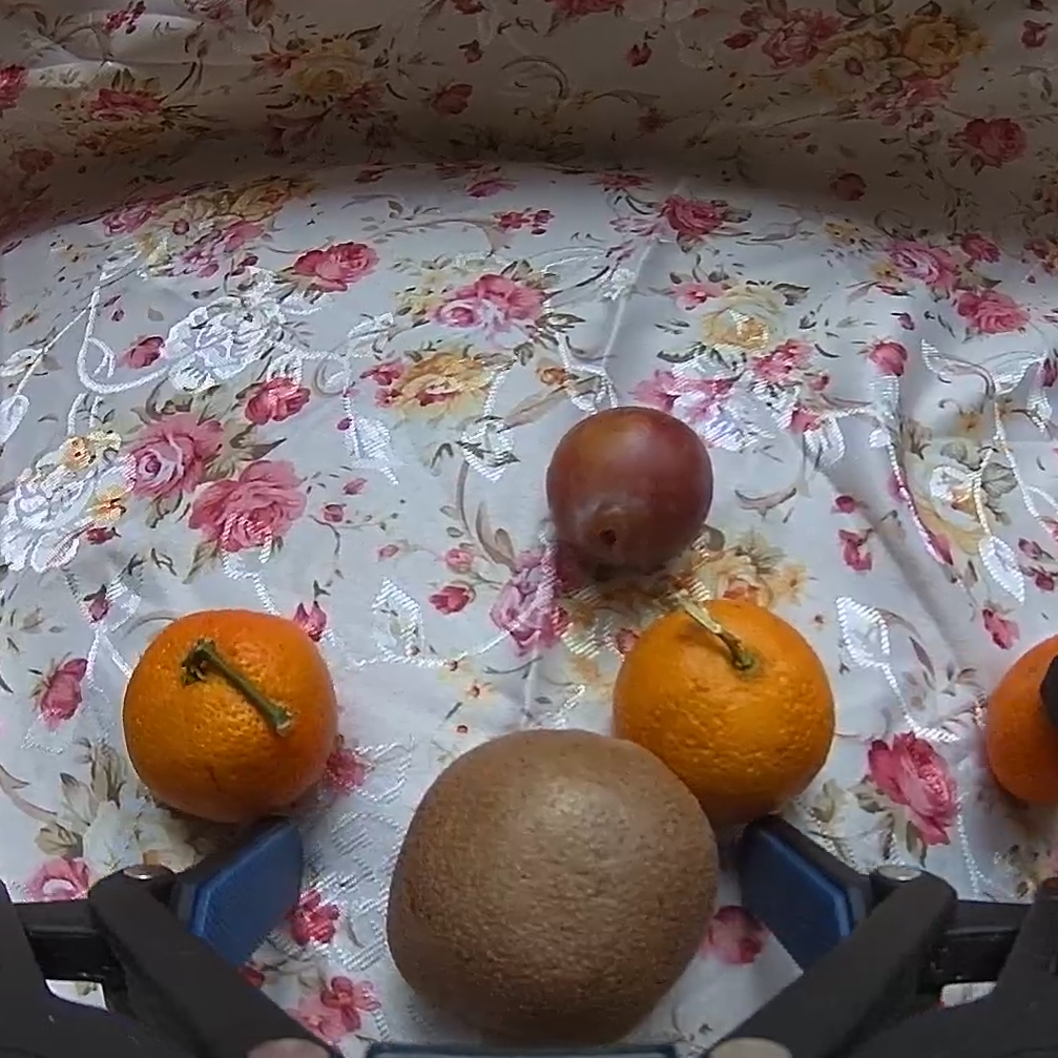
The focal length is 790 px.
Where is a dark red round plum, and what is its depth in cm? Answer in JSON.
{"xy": [628, 488], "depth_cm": 14.9}
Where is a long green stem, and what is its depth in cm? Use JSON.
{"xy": [243, 683], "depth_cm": 12.9}
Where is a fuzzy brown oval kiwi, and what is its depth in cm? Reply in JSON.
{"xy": [555, 890], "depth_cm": 10.1}
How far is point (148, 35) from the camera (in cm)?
17.4
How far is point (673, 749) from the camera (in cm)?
13.2
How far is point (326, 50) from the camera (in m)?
0.195
